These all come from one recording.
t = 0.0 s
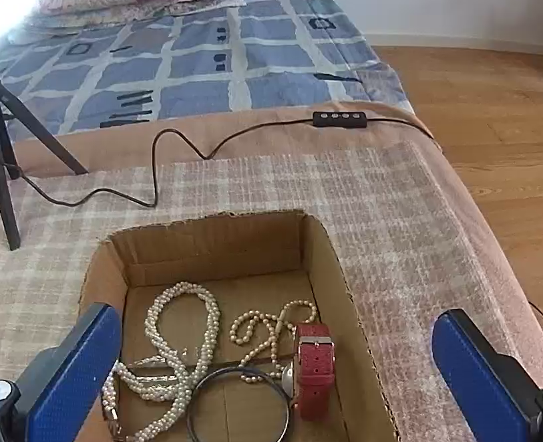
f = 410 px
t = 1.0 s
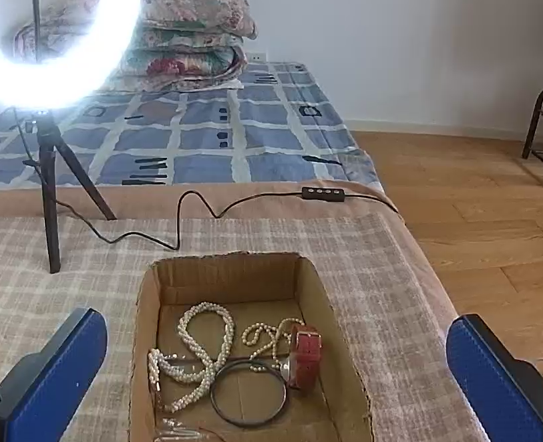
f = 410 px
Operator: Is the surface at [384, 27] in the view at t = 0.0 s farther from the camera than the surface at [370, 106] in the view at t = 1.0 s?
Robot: No.
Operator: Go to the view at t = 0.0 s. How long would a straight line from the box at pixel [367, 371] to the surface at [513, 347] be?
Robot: Approx. 13.5 centimeters.
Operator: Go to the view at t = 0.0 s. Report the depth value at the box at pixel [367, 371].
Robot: Approx. 22.1 centimeters.
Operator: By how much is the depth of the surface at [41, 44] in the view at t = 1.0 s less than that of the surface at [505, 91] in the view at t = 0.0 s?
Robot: 88.0 centimeters.
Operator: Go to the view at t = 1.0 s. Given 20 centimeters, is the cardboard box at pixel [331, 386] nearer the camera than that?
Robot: No.
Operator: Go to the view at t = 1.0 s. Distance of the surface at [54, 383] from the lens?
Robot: Approx. 8.3 centimeters.
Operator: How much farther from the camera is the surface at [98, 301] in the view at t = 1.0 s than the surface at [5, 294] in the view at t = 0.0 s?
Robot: 10.8 centimeters.
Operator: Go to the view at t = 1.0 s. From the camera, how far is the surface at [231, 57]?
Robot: Approx. 114.8 centimeters.
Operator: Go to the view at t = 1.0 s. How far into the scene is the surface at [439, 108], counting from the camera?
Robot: Approx. 178.6 centimeters.
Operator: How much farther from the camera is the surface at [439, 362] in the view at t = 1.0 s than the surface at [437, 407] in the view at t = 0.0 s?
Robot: 12.5 centimeters.
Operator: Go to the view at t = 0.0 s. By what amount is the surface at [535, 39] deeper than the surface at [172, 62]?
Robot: Approx. 77.2 centimeters.
